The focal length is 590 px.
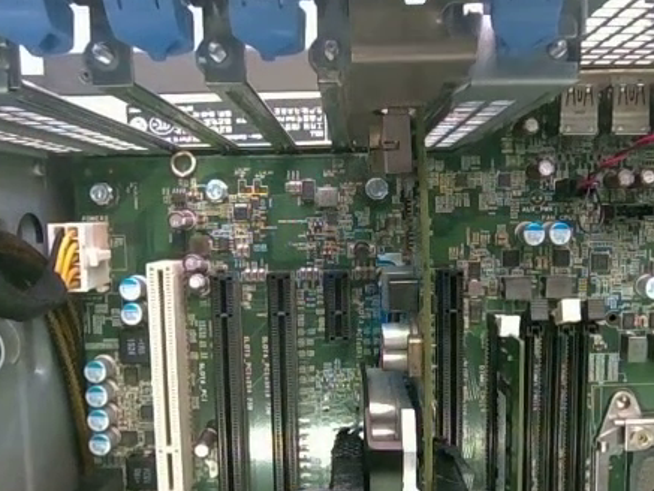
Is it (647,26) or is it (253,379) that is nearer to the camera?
(647,26)

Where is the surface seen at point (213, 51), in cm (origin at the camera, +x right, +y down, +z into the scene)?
(-2.0, -3.4, 10.7)

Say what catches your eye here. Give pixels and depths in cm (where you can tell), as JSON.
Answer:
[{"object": "green motherboard", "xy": [276, 207], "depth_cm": 21.8}, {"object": "gpu", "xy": [392, 431]}]

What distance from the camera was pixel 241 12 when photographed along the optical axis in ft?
0.312

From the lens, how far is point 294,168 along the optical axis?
8.56 inches

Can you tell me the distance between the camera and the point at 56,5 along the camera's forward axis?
0.099 meters

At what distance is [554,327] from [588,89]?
84 mm

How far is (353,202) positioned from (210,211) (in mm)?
53

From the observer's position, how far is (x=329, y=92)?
4.76 inches

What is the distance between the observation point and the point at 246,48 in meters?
0.106

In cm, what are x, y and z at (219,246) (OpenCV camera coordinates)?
(-3.9, 0.0, 21.9)

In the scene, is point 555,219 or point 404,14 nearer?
point 404,14

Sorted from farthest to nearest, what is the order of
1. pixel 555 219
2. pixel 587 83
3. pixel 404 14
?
pixel 555 219 → pixel 587 83 → pixel 404 14

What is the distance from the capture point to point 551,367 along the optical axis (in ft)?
0.703

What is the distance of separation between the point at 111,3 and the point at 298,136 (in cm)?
10.2

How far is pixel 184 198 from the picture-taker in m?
0.219

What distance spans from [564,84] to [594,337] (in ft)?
0.450

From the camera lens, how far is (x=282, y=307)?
218 millimetres
